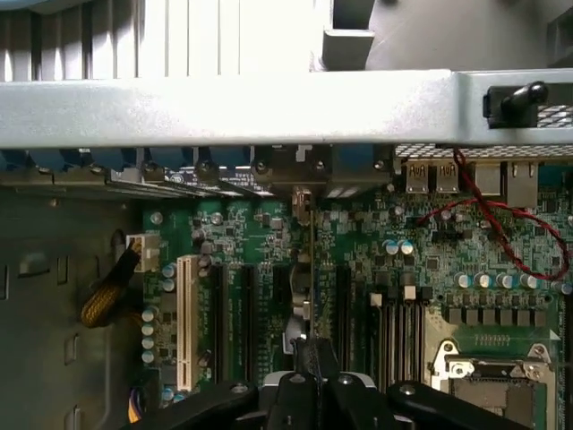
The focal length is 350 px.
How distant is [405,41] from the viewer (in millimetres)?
241

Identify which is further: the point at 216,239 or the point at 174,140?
the point at 216,239

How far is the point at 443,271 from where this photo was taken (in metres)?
0.227

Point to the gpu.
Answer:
[311, 268]

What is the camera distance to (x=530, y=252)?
0.223 m

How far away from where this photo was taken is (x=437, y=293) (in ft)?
0.747

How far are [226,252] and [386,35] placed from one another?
0.186m

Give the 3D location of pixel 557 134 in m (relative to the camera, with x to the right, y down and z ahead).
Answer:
(0.062, -0.019, 0.079)

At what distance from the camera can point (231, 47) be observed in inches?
9.89

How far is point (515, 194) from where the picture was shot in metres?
0.196

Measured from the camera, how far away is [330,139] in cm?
8.2

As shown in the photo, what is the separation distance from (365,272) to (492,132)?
0.527ft

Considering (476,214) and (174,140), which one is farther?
(476,214)

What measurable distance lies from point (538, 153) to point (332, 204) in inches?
4.56

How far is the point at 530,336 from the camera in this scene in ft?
0.730

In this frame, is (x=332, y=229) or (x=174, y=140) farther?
(x=332, y=229)

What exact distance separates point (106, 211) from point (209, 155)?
0.399ft

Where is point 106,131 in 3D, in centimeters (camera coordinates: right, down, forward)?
(-4.4, -2.1, 8.5)
